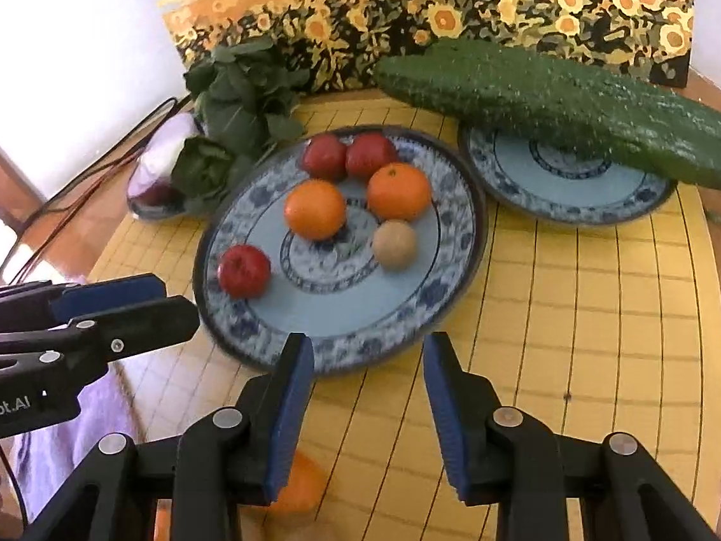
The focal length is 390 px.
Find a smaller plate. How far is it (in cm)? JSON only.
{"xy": [567, 185], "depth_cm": 20.8}
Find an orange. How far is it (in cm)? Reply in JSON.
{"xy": [300, 484], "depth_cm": 13.4}
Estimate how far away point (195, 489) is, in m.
0.055
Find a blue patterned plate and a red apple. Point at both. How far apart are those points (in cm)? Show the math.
Blue patterned plate: pixel (434, 287), depth ≈ 18.7 cm
Red apple: pixel (244, 269), depth ≈ 19.9 cm
Offset across the image ≈ 9.8 cm
Depth offset = 19.9 - 18.7 = 1.2 cm
Distance = √(offset across the image² + depth offset²) = √(9.8² + 1.2²) = 9.9 cm
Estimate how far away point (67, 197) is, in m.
0.413
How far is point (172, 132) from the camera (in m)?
0.280
